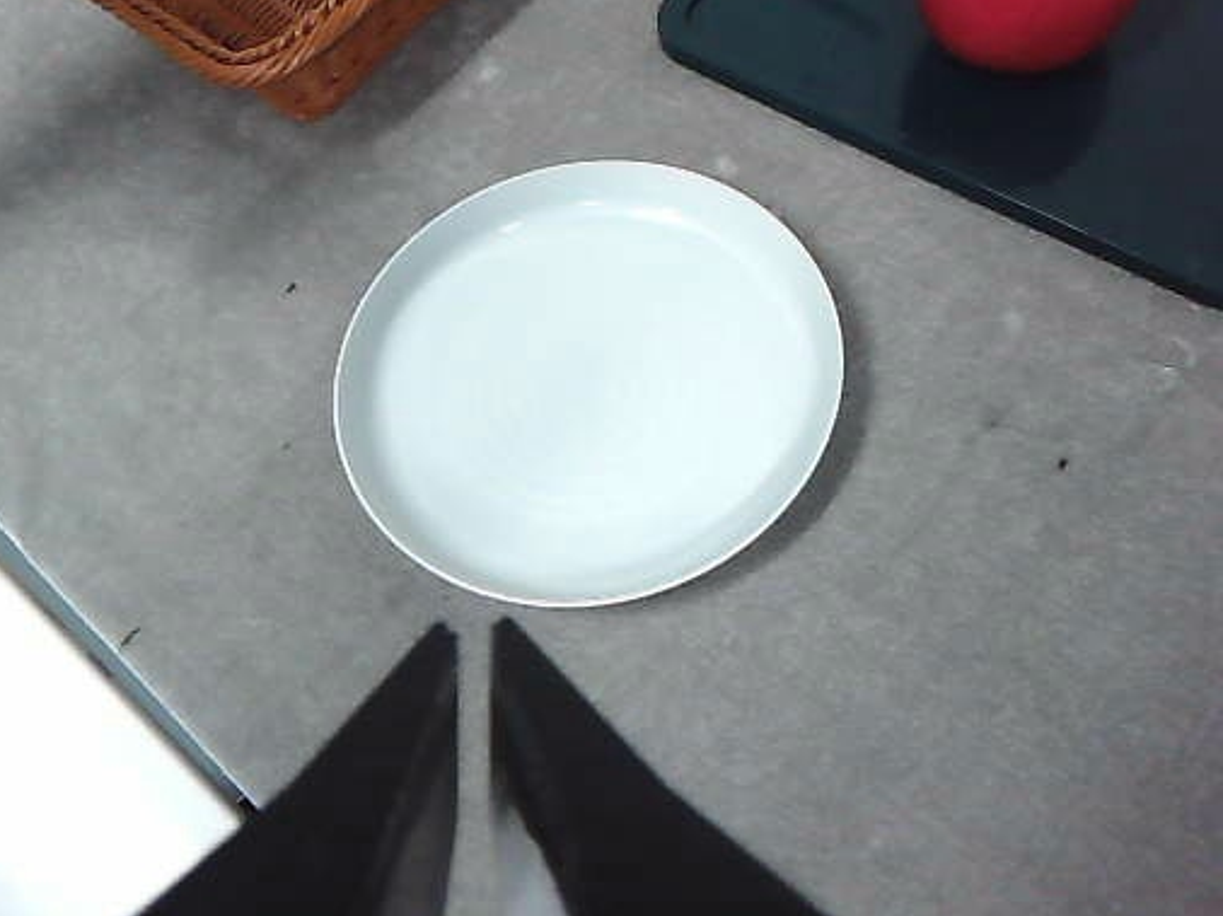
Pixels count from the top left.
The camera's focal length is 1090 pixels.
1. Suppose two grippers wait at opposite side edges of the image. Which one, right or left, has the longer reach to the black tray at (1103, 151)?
Left
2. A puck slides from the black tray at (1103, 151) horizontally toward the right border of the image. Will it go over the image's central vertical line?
No
